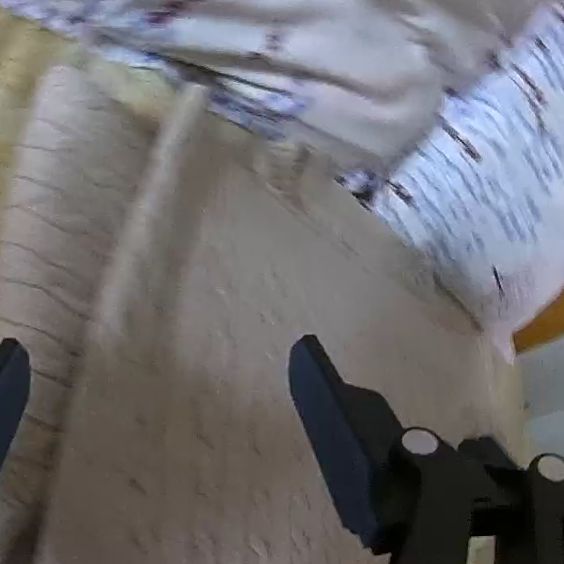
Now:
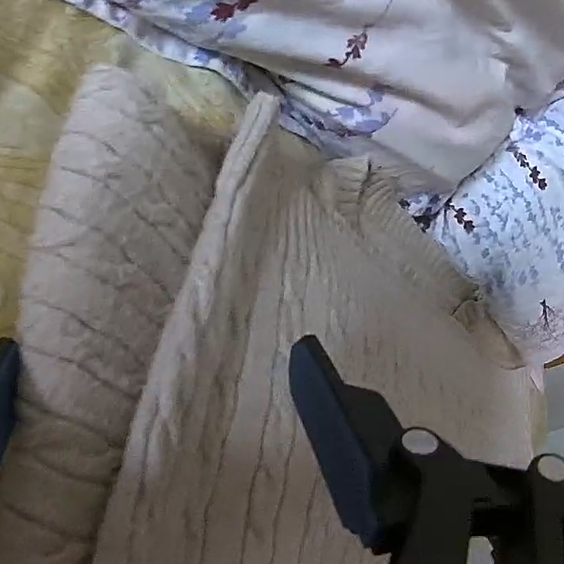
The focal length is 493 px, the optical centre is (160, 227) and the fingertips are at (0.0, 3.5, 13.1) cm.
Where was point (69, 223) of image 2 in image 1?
[36, 186]
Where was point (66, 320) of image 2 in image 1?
[36, 259]
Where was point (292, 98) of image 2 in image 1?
[225, 90]
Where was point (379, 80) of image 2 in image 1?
[300, 68]
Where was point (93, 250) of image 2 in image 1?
[55, 206]
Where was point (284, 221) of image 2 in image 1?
[220, 193]
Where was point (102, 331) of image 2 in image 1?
[65, 267]
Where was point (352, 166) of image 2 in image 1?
[286, 146]
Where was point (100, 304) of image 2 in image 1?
[62, 247]
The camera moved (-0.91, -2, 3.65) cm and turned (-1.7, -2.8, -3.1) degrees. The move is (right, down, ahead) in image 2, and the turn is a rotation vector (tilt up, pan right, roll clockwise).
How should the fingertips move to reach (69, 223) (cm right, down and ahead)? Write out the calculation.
Match in image 1: (36, 186)
Lens distortion: small
Corrected for the turn = (36, 186) rotated by (1.7, 2.8, 3.1) degrees = (64, 166)
Shift in y = 166 - 223 = -57 px
Pixels from centre = 166 - 227 = -61 px
Depth = (focal length * move down - pixels from centre * move ahead) / shift = (493 * (-2) - (-61) * 3.65) / (-57) = (-986 - (-222.65)) / (-57) = -763.35 / (-57) = 13.4 cm
Right of the camera = (x - centre x) * depth / focal length = (69 - 160) * 13.4 / 493 = -2.5 cm
Down from the camera = (y - centre y) * depth / focal length = (223 - 227) * 13.4 / 493 = -0.1 cm
From the fingertips = (right, down, depth) - fingertips = (-2.5, -0.1, 13.4) - (0.0, 3.5, 13.1) = (-2.5, -3.6, 0.3) cm
Is that point where the fingertips would close? no
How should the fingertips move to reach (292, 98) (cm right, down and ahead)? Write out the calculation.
Match in image 1: (225, 90)
Lens distortion: too large to triangulate
Depth ≈ 23.9 cm
Right of the camera ≈ 6.7 cm
Down from the camera ≈ -6.5 cm
From the fingertips = (right, down, depth) - fingertips = (6.7, -6.5, 23.9) - (0.0, 3.5, 13.1) = (6.7, -10.0, 10.8) cm
Is that point where the fingertips would close? no
